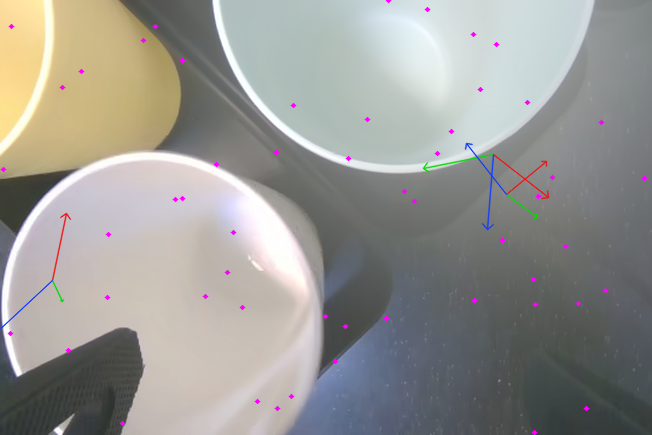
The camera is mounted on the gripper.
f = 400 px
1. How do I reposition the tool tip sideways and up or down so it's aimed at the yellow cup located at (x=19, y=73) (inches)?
4.3 inches left; 2.3 inches up
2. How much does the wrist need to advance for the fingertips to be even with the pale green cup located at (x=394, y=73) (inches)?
3.6 inches
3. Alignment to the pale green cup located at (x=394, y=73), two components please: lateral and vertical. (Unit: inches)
0.9 inches right; 2.2 inches up
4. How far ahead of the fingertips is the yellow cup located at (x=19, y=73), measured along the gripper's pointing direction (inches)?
2.9 inches
